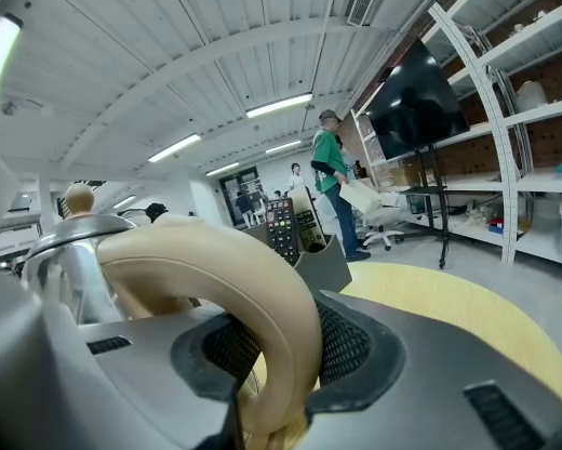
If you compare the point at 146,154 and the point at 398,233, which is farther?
the point at 146,154

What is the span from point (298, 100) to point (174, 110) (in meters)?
2.175

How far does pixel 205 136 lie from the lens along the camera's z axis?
332.2cm

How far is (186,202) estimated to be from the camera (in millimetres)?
4676

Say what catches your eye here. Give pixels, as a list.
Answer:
- handle (239, 274)

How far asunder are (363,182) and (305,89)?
2338 mm

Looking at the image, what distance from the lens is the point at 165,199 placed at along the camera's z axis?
4475 millimetres

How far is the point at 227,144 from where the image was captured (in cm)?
425.2

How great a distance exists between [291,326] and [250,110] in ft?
10.261

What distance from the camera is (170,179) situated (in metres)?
4.488

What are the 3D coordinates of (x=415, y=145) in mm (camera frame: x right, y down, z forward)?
(1226, -704, 1107)

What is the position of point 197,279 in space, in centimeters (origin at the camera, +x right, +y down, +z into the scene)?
(-3.7, 2.5, 6.8)

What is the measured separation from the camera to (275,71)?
196.9 centimetres

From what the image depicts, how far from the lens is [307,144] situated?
191.23 inches

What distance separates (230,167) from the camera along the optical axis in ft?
16.737

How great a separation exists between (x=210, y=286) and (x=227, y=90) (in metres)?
3.154

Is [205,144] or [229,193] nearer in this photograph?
[205,144]

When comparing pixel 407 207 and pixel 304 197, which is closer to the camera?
pixel 304 197
